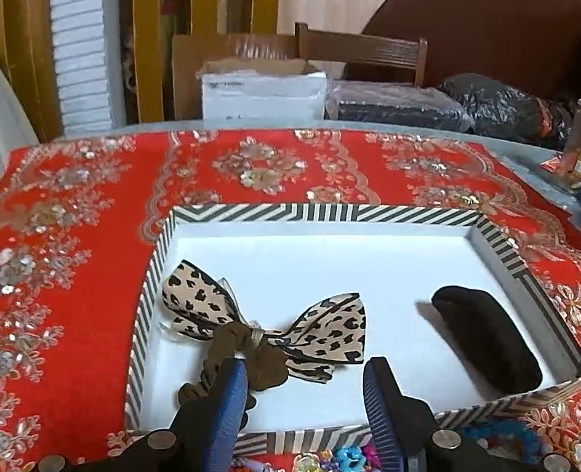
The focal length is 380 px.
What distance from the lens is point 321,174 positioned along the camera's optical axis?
508mm

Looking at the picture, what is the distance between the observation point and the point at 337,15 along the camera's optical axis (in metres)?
1.089

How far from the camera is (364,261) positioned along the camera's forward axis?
35.3 centimetres

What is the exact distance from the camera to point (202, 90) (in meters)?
0.716

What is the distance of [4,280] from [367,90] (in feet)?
2.642

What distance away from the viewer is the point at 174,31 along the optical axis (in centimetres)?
104.8

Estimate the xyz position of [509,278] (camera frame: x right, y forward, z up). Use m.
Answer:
(0.216, 0.329, -0.038)

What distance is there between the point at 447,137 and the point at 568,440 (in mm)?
635

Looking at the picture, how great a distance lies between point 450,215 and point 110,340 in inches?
13.78

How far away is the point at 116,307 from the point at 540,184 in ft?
2.293

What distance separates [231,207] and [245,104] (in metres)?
0.454

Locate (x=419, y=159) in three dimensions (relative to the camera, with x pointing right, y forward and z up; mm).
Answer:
(209, 588, 129)

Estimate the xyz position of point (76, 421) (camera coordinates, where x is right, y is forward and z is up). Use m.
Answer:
(-0.147, 0.203, -0.120)

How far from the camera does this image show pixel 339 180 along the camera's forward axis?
500 mm

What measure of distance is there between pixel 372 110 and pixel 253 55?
440 mm

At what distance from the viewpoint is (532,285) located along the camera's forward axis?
11.65 inches

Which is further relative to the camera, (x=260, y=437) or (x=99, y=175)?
(x=99, y=175)

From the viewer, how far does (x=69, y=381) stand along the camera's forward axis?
0.749 ft

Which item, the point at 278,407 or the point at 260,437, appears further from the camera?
the point at 278,407

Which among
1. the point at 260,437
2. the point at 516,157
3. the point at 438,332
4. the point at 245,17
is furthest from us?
the point at 245,17

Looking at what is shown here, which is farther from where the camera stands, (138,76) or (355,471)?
(138,76)

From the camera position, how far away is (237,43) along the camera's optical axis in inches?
38.26

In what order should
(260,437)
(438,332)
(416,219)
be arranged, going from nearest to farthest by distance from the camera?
(260,437)
(438,332)
(416,219)
